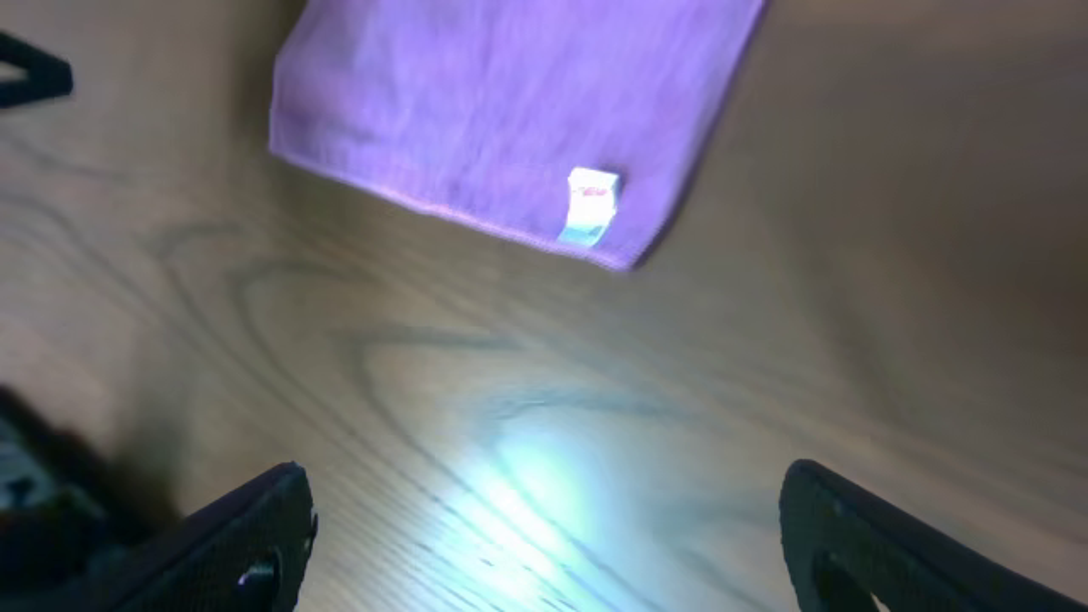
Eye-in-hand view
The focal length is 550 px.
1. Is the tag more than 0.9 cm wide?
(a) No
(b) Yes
(b) Yes
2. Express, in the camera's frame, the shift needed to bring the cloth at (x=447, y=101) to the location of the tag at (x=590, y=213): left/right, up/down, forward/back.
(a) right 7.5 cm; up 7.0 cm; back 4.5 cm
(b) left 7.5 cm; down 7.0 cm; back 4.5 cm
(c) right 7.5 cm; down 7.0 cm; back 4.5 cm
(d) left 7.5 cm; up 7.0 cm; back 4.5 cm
(c) right 7.5 cm; down 7.0 cm; back 4.5 cm
